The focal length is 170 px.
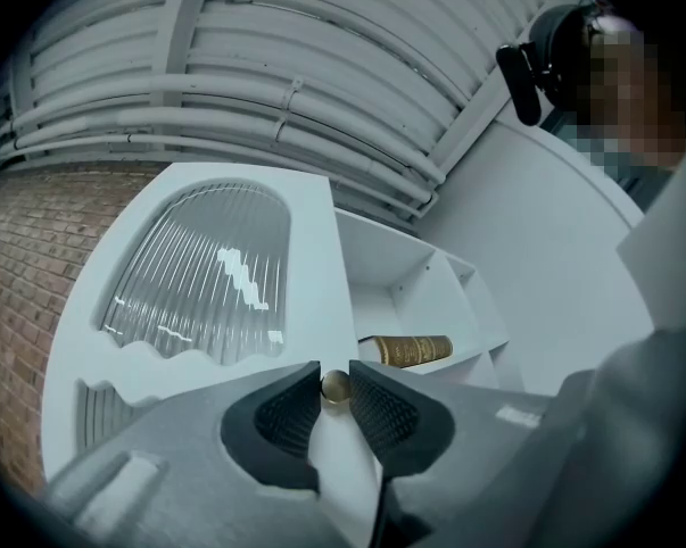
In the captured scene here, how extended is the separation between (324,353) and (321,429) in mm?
69

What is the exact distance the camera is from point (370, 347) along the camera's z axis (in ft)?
0.690

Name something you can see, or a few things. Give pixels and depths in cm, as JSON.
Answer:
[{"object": "small round brass knob", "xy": [335, 387], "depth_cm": 10.1}]

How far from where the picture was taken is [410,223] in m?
1.398

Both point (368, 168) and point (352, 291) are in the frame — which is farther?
point (368, 168)

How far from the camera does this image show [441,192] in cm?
118.0

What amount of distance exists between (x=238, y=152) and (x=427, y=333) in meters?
1.115

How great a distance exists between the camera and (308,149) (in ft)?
2.362

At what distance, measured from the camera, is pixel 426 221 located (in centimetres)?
129.8

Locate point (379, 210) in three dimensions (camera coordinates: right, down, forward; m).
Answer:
(0.271, -0.470, 1.226)

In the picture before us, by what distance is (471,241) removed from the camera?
954 millimetres

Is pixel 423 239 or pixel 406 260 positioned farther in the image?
pixel 423 239

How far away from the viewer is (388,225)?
118.9cm

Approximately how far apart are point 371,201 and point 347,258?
2.976 feet

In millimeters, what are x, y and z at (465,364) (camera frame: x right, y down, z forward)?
(314, 228, 356)

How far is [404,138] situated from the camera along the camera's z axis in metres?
1.065

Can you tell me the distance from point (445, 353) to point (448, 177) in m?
1.384

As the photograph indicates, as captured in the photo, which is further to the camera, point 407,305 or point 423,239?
point 423,239
